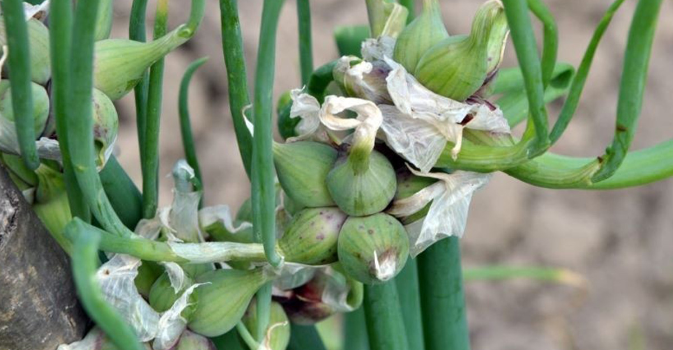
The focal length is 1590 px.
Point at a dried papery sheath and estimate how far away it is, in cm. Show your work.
Location: (430, 120)
Opposite edges: (379, 106), (508, 132)
Size in the image = √((508 − 379)² + (132 − 106)²) = 132 px
True size ≈ 3.7 cm
Distance = focal length × true size / size in the image = 1590 × 3.7 / 132 = 44.6 cm
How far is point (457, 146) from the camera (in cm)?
44.5
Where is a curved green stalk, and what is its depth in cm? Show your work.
Location: (167, 249)
Opposite edges: (67, 236), (263, 256)
Size in the image = √((263 − 67)² + (256 − 236)²) = 197 px
True size ≈ 5.5 cm
Distance = focal length × true size / size in the image = 1590 × 5.5 / 197 = 44.4 cm
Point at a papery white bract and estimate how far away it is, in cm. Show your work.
Location: (440, 207)
Opposite edges: (409, 235), (488, 174)
Size in the image = √((488 − 409)² + (235 − 174)²) = 100 px
True size ≈ 2.9 cm
Distance = focal length × true size / size in the image = 1590 × 2.9 / 100 = 46.1 cm
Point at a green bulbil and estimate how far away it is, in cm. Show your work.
Location: (130, 60)
Opposite edges: (93, 80), (189, 30)
Size in the image = √((189 − 93)² + (80 − 30)²) = 108 px
True size ≈ 3.1 cm
Distance = focal length × true size / size in the image = 1590 × 3.1 / 108 = 45.6 cm
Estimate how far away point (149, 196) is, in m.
0.487
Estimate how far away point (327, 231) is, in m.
0.451
